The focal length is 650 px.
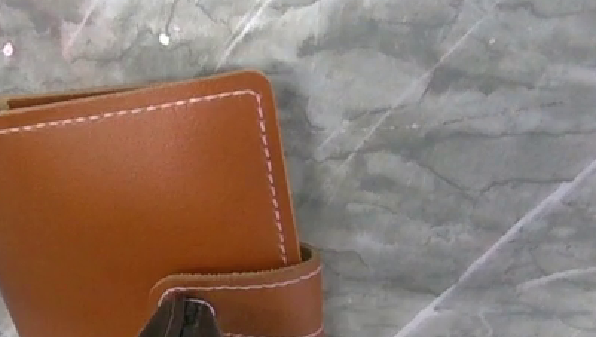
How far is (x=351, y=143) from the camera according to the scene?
0.485ft

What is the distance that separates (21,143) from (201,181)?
39 mm

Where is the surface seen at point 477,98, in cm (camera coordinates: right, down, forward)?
(3.7, -1.4, 14.2)

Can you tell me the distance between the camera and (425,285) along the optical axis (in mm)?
163

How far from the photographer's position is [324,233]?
15.8cm

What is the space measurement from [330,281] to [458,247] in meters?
0.03

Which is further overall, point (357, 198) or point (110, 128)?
point (357, 198)

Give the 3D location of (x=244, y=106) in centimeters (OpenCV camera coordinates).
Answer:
(-1.1, -1.2, 12.9)

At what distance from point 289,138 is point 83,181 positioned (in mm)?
47

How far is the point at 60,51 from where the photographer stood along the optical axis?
14.1cm

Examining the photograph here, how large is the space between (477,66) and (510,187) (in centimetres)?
2.9

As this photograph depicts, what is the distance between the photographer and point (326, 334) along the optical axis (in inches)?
6.73

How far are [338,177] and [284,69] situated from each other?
0.03 meters

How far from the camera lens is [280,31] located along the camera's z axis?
0.452 ft

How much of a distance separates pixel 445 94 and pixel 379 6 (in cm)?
2.3

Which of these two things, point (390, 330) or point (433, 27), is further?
point (390, 330)

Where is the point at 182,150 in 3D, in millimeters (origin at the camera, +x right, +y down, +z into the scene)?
(-24, -4, 133)

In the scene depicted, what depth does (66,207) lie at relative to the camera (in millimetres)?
139

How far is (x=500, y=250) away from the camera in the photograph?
158mm

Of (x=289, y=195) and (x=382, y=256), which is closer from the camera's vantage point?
(x=289, y=195)

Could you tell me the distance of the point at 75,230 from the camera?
0.465 ft
